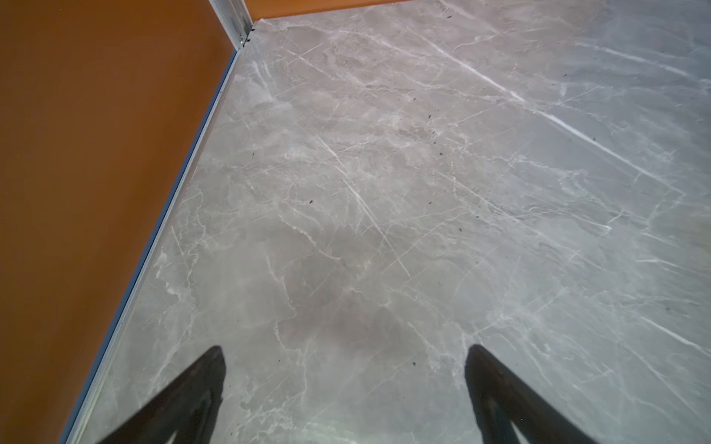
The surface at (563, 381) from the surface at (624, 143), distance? Around 21.7 cm
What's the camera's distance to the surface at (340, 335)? Around 21.1 cm
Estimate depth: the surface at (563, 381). Around 17.4 cm
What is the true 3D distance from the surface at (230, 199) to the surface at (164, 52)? Around 24.0 cm
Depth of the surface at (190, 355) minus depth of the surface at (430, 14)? Around -14.6 cm
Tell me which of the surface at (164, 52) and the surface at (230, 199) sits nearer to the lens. The surface at (230, 199)
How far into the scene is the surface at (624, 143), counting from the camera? Around 23.8 cm
